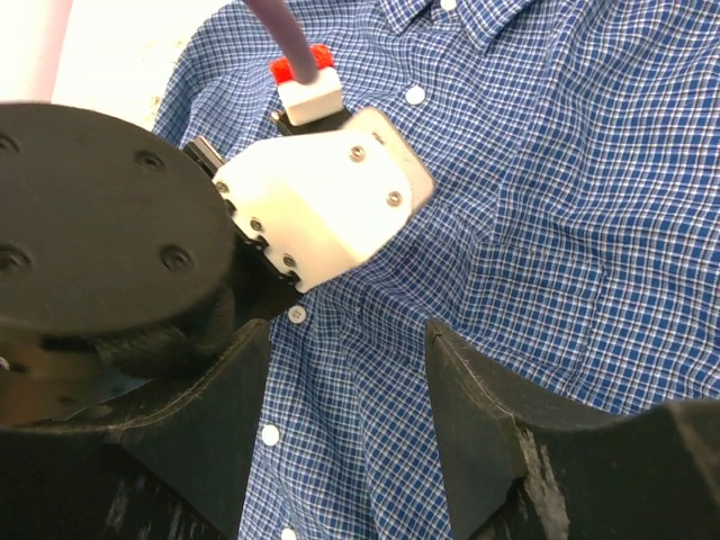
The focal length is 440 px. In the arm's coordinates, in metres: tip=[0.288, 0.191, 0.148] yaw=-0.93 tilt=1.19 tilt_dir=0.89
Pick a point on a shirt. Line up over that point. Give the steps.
Shirt: at (558, 118)
Spot straight below the gripper: (345, 330)
Error right in the image ≈ 0.064 m
Error up in the image ≈ 0.116 m
Image right, in the arm's axes = (cos(yaw), sin(yaw)) = (cos(-0.93), sin(-0.93)) = (0.598, -0.802)
Image up, in the arm's axes = (-sin(yaw), cos(yaw)) = (0.802, 0.598)
Move = error right × image right + error up × image up = 0.064 × (0.598, -0.802) + 0.116 × (0.802, 0.598) = (0.131, 0.018) m
Target = tip + move = (0.288, 0.191) + (0.131, 0.018) = (0.419, 0.209) m
Distance to move = √(0.131² + 0.018²) = 0.132 m
Lined up to begin with (within 0.02 m)? 0.132 ≥ 0.02, so no
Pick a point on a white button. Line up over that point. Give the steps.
White button: at (271, 433)
Spot straight below the gripper: (345, 330)
Error right in the image ≈ -0.125 m
Error up in the image ≈ -0.048 m
Image right, in the arm's axes = (cos(yaw), sin(yaw)) = (cos(-0.93), sin(-0.93)) = (0.598, -0.802)
Image up, in the arm's axes = (-sin(yaw), cos(yaw)) = (0.802, 0.598)
Move = error right × image right + error up × image up = -0.125 × (0.598, -0.802) + (-0.048) × (0.802, 0.598) = (-0.113, 0.072) m
Target = tip + move = (0.288, 0.191) + (-0.113, 0.072) = (0.175, 0.263) m
Distance to move = √((-0.113)² + 0.072²) = 0.134 m
Lined up to begin with (within 0.02 m)? 0.134 ≥ 0.02, so no
